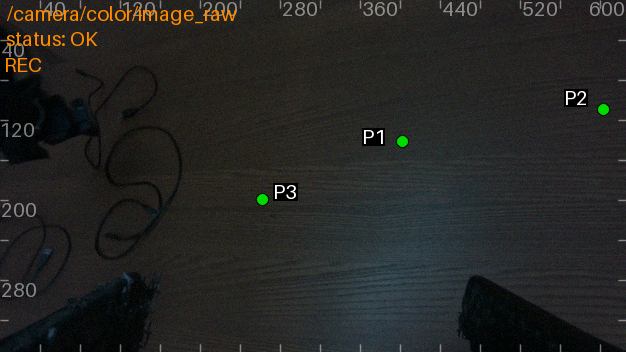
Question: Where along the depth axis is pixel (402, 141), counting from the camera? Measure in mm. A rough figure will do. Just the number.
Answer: 526

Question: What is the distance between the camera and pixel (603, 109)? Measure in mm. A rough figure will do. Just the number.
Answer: 451

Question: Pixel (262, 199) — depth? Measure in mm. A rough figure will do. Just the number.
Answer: 567

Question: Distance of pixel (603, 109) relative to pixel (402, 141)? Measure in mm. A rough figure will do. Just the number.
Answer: 282

